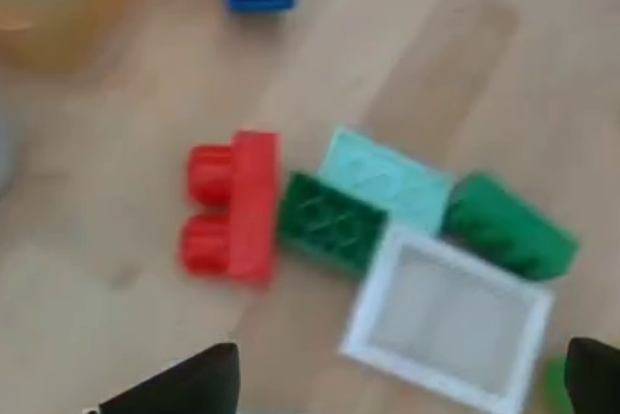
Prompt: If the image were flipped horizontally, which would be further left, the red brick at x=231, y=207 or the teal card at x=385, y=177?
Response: the teal card

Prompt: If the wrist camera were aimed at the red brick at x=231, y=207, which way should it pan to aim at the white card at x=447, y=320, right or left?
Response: right

